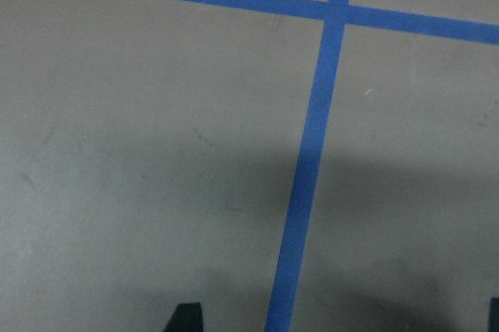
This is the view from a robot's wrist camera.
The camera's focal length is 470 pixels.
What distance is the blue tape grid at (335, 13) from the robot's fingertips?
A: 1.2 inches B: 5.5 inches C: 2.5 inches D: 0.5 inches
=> B
